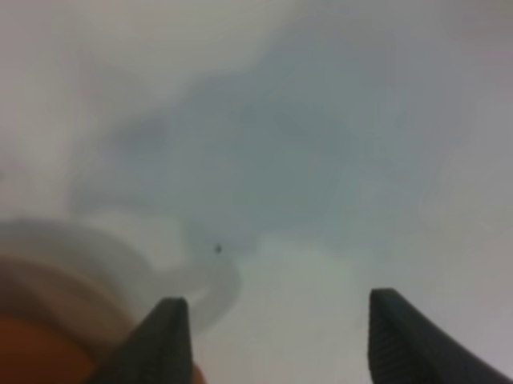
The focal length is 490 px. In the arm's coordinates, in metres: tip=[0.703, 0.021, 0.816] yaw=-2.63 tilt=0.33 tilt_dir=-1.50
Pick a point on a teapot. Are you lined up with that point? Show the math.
Teapot: at (32, 352)
Spot straight below the gripper: (238, 262)
Gap right in the picture ≈ -0.069 m
Gap up in the picture ≈ -0.028 m
Picture right, in the arm's axes = (cos(yaw), sin(yaw)) = (cos(-2.63), sin(-2.63)) = (-0.872, -0.490)
Picture up, in the arm's axes = (-sin(yaw), cos(yaw)) = (0.490, -0.872)
Move = gap right * picture right + gap up * picture up = -0.069 * (-0.872, -0.490) + (-0.028) * (0.490, -0.872) = (0.046, 0.058) m
New position = tip + move = (0.703, 0.021) + (0.046, 0.058) = (0.749, 0.079) m
Distance to move = sqrt(0.046^2 + 0.058^2) = 0.074 m
Lined up (within 0.02 m)? 0.074 >= 0.02, so no
